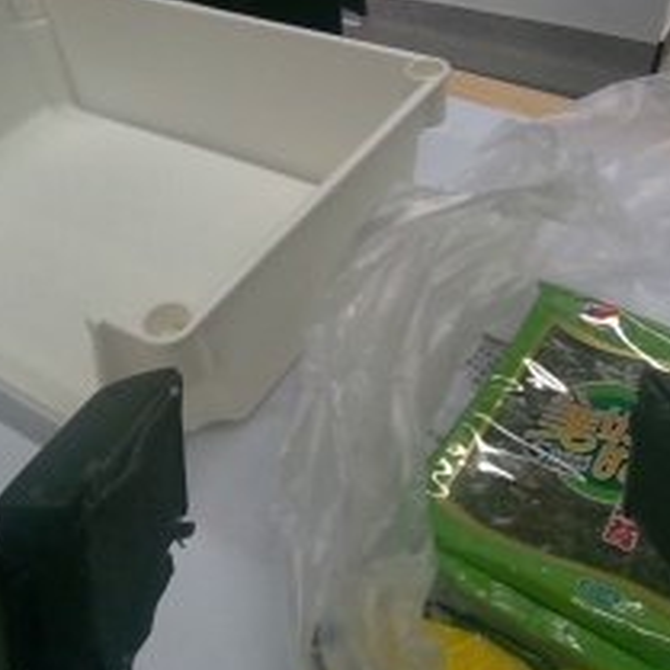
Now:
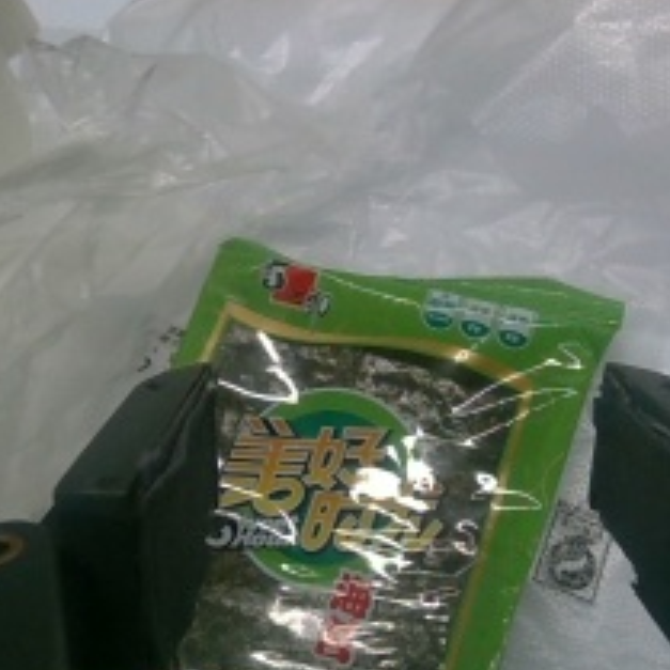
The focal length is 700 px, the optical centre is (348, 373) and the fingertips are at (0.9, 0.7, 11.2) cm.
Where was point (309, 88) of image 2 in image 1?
[625, 197]
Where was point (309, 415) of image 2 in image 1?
[604, 397]
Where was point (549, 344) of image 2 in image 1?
out of view
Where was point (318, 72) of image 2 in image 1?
[633, 189]
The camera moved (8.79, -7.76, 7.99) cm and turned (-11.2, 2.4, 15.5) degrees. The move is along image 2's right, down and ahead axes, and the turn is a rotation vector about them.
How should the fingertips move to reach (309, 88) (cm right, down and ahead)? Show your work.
Match in image 1: (625, 197)
Lens distortion: small
With the camera's turn undone = (625, 197) rotated by (11.2, -2.4, -15.5) degrees = (533, -23)
Parallax in x = 533 − 309 = 224 px
Pixels from centre = 533 − 348 = 185 px
Depth = (focal length × move right − pixels from centre × move ahead) / parallax = (700 × 8.79 − 185 × 7.99) / 224 = (6153 − 1478.15) / 224 = 4674.85 / 224 = 20.9 cm
Right of the camera = (x − centre x) × depth / focal length = (309 − 348) × 20.9 / 700 = -1.2 cm
Down from the camera = (y − centre y) × depth / focal length = (88 − 373) × 20.9 / 700 = -8.5 cm
Offset = (right, down, depth) − fingertips = (-1.2, -8.5, 20.9) − (0.9, 0.7, 11.2) = (-2.1, -9.2, 9.7) cm
Is that point where the fingertips would close? no
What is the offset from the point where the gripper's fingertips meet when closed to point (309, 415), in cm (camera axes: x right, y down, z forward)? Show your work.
Match in image 1: (604, 397)
Lens distortion: small
With the camera's turn undone = (604, 397) rotated by (11.2, -2.4, -15.5) degrees = (555, 195)
Parallax in x = 555 − 309 = 246 px
Pixels from centre = 555 − 348 = 207 px
Depth = (focal length × move right − pixels from centre × move ahead) / parallax = (700 × 8.79 − 207 × 7.99) / 246 = (6153 − 1653.93) / 246 = 4499.07 / 246 = 18.3 cm
Right of the camera = (x − centre x) × depth / focal length = (309 − 348) × 18.3 / 700 = -1.0 cm
Down from the camera = (y − centre y) × depth / focal length = (415 − 373) × 18.3 / 700 = 1.1 cm
Offset = (right, down, depth) − fingertips = (-1.0, 1.1, 18.3) − (0.9, 0.7, 11.2) = (-1.9, 0.4, 7.1) cm
Is that point where the fingertips would close? no
